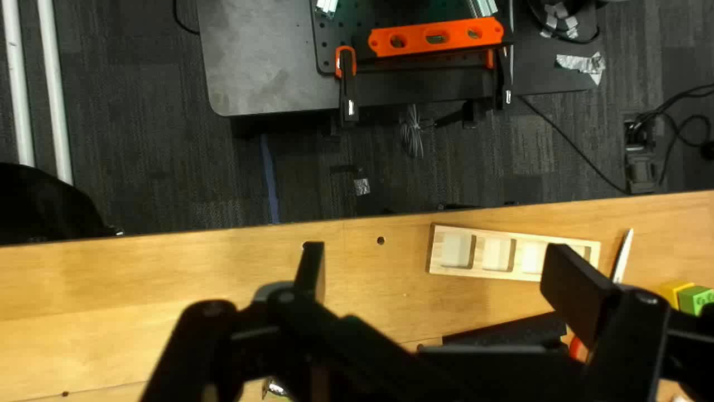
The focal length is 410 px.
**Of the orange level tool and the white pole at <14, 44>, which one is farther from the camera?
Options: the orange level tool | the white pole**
the white pole

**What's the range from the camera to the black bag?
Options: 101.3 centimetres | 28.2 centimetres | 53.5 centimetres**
101.3 centimetres

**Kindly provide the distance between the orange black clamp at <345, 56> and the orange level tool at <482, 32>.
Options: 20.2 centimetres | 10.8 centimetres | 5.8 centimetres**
20.2 centimetres

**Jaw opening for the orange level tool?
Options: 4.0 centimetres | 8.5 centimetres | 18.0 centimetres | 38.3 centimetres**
4.0 centimetres

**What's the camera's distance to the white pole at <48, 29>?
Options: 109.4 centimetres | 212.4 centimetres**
109.4 centimetres

